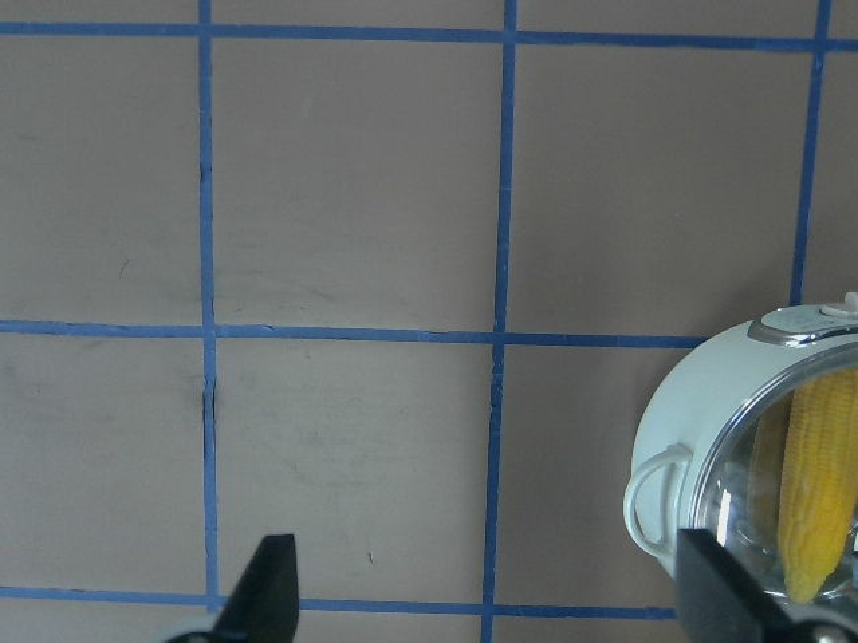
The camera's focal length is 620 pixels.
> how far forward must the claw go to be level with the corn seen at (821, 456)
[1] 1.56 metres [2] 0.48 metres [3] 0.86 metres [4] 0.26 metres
4
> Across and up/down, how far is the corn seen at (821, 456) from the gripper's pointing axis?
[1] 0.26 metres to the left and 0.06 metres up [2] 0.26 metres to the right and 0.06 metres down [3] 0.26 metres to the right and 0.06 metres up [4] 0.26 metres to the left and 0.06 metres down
2
